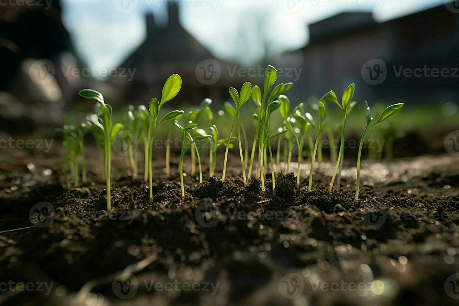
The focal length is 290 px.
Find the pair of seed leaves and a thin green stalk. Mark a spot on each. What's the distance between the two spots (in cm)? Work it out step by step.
Pair of seed leaves: at (166, 97), depth ≈ 14.4 cm
Thin green stalk: at (108, 167), depth ≈ 14.2 cm
Gap in the image plane ≈ 4.5 cm
Depth gap = 14.4 - 14.2 = 0.2 cm
Distance = √(gap in the image plane² + depth gap²) = √(4.5² + 0.2²) = 4.5 cm
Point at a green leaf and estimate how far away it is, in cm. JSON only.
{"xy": [269, 79], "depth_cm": 14.6}
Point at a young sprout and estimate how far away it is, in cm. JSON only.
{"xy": [154, 121], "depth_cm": 14.4}
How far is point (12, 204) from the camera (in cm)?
18.3
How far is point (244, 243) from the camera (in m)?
0.114
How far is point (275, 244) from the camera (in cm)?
11.3
